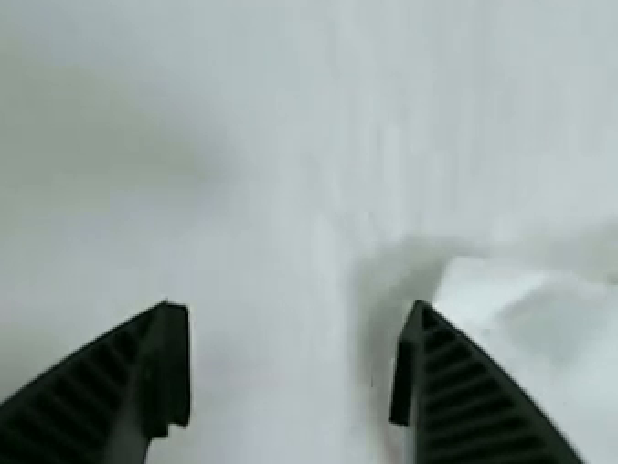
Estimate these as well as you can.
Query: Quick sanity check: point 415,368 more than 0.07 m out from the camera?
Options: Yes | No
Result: Yes
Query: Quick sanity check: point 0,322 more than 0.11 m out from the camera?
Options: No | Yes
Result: Yes
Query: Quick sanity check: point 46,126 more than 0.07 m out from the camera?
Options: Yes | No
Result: Yes
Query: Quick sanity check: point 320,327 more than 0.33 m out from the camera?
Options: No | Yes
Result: No
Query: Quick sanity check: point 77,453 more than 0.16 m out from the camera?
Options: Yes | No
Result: No
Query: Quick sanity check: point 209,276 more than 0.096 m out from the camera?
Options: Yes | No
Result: Yes
